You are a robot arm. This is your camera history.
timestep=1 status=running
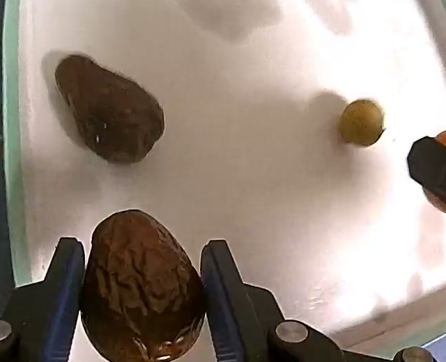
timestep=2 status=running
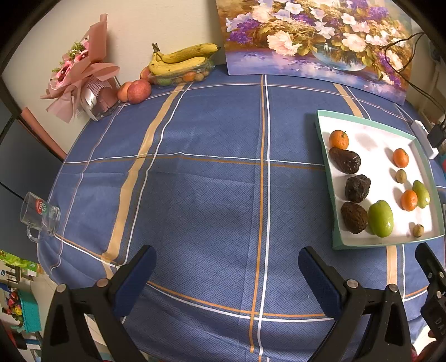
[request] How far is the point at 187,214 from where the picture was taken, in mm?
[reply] Relative to the camera, the point at 187,214 sits at a depth of 229mm.
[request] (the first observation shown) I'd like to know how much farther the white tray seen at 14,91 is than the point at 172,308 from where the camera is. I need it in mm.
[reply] The depth of the white tray seen at 14,91 minus the depth of the point at 172,308 comes out to 46mm.
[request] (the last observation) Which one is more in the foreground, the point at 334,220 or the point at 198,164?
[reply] Checking the point at 334,220 against the point at 198,164, the one with less depth is the point at 334,220.
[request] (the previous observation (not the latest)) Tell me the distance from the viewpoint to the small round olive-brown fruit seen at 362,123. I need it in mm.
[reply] Looking through the camera, the small round olive-brown fruit seen at 362,123 is about 208mm away.
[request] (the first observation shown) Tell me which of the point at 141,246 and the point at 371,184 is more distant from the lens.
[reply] Of the point at 141,246 and the point at 371,184, the more remote from the camera is the point at 371,184.
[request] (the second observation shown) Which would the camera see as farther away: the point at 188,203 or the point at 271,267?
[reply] Ranking the point at 188,203 and the point at 271,267 by depth, the farther comes out as the point at 188,203.
